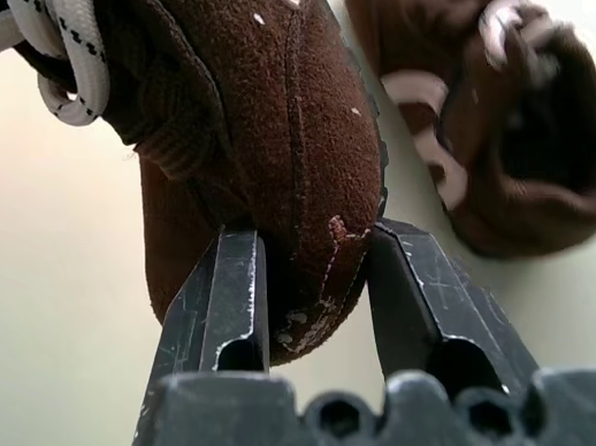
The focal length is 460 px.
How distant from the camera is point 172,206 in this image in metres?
0.10

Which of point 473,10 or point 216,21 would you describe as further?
point 473,10

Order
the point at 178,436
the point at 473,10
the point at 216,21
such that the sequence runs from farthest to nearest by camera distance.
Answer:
1. the point at 473,10
2. the point at 216,21
3. the point at 178,436

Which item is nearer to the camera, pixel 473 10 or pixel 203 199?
pixel 203 199

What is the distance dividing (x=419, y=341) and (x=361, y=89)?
0.168 feet

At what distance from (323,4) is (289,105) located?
0.03 metres

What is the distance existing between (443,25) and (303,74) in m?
0.13

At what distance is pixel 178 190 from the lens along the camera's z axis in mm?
97

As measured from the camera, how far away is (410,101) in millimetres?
213

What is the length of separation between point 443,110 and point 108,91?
0.15m

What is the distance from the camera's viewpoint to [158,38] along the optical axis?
0.245 ft

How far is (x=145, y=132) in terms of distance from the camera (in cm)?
8.5

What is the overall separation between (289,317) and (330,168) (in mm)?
31

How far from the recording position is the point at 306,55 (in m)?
0.08

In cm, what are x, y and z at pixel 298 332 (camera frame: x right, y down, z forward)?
(0.0, 2.2, 9.3)

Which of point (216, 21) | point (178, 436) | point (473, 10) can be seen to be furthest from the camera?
point (473, 10)

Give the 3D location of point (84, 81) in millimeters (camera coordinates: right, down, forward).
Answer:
(-37, -25, 77)

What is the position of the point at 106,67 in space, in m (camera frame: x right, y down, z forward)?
(-0.034, -0.027, 0.077)

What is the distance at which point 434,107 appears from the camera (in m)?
0.20

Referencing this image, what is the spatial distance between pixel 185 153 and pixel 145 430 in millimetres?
51

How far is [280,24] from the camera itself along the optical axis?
8.0 centimetres

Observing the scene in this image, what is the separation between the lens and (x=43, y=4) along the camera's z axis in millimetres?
76
